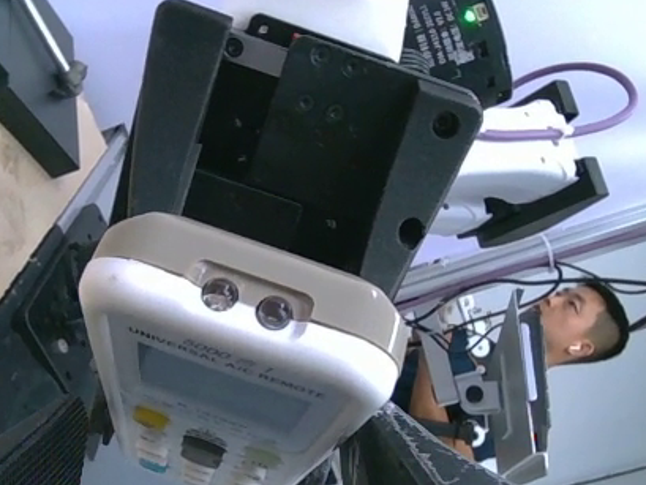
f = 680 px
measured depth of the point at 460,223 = 0.49 meters.
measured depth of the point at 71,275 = 0.48 meters.
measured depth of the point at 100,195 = 0.63 meters.
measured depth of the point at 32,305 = 0.43 meters.
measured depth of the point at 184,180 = 0.20 meters.
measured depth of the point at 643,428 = 2.96 meters.
